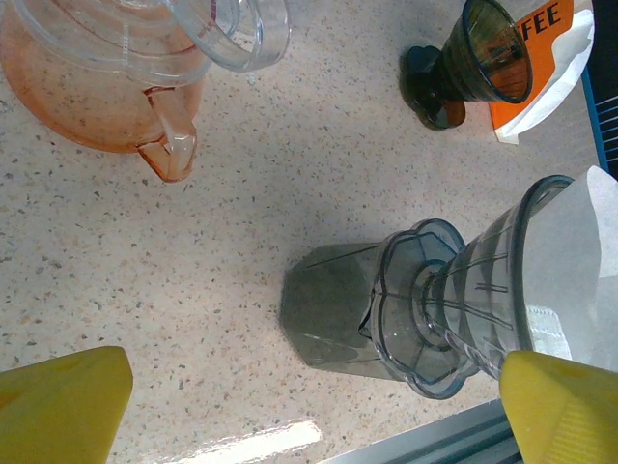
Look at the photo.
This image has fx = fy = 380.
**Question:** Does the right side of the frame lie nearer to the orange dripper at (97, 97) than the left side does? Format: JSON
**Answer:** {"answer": "no"}

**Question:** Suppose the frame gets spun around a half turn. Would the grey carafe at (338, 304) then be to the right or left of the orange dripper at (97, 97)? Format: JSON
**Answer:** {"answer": "left"}

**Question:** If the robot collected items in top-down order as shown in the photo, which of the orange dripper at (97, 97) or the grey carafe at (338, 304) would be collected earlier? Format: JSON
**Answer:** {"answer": "the orange dripper"}

